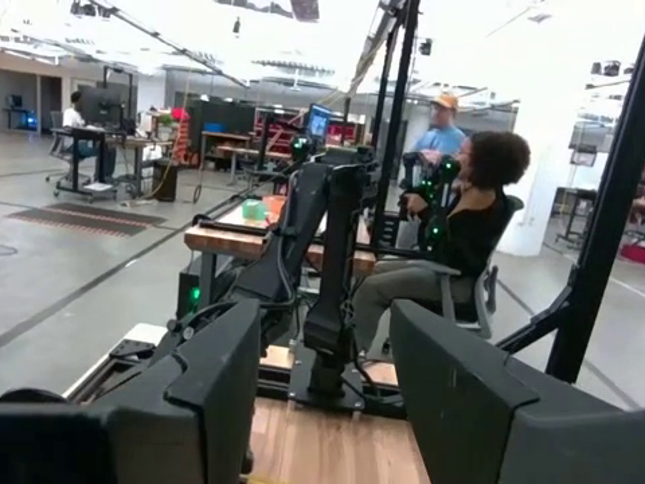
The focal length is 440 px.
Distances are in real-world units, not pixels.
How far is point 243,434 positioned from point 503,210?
6.904ft

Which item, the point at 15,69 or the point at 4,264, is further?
the point at 15,69

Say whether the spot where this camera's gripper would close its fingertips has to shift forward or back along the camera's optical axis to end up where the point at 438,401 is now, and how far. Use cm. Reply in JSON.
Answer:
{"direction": "back", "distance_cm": 3.0}

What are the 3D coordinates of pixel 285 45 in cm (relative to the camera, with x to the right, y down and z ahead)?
(-44.7, -234.6, 516.9)

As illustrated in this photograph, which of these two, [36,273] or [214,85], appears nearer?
[36,273]

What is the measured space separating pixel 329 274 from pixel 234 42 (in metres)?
5.22

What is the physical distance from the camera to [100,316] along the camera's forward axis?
2745 mm

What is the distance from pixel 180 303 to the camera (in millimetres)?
2232

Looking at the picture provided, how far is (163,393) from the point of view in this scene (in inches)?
2.36

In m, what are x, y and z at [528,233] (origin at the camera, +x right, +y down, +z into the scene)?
(2.529, -0.107, 5.522)

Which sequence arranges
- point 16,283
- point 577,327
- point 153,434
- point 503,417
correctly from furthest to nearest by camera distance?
point 16,283, point 577,327, point 503,417, point 153,434

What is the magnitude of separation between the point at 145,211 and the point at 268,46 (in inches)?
100.84

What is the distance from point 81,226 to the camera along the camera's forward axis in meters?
4.63

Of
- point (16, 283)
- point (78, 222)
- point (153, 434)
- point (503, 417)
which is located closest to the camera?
point (153, 434)

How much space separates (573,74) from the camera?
5050 mm

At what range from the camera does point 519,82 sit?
5.23 meters

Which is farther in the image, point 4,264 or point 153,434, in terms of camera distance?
point 4,264

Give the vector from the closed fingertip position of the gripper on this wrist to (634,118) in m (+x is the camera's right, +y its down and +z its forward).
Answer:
(0.416, -0.185, 0.500)

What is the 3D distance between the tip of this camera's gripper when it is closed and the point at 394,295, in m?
2.10

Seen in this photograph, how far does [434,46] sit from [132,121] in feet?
12.54

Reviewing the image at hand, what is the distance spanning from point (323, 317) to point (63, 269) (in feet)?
11.26

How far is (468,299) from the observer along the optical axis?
211.1 centimetres

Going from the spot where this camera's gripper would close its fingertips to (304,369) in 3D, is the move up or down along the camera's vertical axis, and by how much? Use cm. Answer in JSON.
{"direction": "down", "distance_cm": 21.3}

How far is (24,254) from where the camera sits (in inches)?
141.35

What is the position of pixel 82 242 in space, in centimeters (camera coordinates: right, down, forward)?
(-234.5, 0.6, 408.7)

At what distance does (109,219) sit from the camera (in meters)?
5.03

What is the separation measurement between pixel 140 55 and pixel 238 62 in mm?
1205
